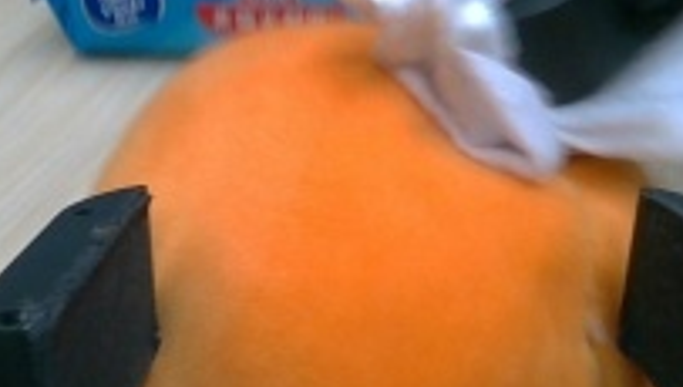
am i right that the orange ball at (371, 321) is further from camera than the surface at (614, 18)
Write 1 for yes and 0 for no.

0

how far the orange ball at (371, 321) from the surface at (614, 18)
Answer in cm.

6.1

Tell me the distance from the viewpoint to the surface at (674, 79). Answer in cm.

11.6

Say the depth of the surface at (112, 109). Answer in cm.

29.5

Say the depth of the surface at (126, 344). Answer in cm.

8.0

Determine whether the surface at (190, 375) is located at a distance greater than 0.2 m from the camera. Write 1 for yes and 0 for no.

0

